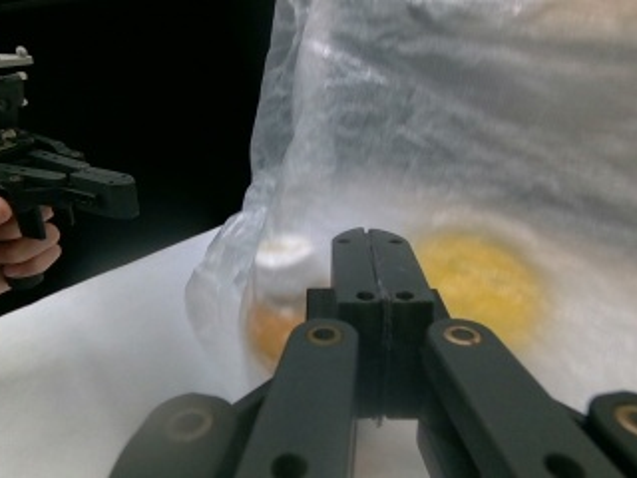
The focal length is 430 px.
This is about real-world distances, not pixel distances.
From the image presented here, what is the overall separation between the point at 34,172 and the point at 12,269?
3.57 inches

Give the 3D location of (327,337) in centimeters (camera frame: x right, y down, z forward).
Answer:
(0.2, 1.7, 7.3)

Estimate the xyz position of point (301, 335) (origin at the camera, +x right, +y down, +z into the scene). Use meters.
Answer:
(-0.003, 0.016, 0.071)

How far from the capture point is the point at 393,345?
80mm

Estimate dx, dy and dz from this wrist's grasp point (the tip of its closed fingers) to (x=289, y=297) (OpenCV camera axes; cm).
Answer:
(-2.5, 2.2, 9.5)

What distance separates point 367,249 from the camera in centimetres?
11.1

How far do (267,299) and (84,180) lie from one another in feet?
0.503

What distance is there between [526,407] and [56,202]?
301 millimetres

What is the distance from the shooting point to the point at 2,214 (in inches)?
10.60

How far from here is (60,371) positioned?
1.330 feet

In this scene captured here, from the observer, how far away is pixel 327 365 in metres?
0.064

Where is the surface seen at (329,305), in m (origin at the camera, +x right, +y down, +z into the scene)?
(0.002, 0.014, 0.089)

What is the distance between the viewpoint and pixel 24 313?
1.633 ft

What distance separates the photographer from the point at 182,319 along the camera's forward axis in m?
0.444

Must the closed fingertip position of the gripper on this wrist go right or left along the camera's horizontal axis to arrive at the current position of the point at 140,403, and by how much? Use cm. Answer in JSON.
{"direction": "left", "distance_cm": 15.7}

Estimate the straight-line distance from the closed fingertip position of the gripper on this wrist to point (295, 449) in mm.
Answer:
67

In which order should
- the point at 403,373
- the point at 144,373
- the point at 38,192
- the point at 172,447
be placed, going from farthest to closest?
the point at 144,373, the point at 38,192, the point at 403,373, the point at 172,447

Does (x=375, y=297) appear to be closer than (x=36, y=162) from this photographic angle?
Yes

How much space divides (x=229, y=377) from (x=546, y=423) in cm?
34.5

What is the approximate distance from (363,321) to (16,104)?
324 mm

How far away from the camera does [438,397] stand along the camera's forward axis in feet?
0.230

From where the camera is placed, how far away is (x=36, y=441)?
0.341m

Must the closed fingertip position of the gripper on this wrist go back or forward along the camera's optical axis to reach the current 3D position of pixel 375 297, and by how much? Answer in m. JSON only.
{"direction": "back", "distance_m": 0.030}

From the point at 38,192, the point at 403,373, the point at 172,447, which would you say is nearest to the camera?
the point at 172,447

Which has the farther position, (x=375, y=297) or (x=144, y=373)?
(x=144, y=373)

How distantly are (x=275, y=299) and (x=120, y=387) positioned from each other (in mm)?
245
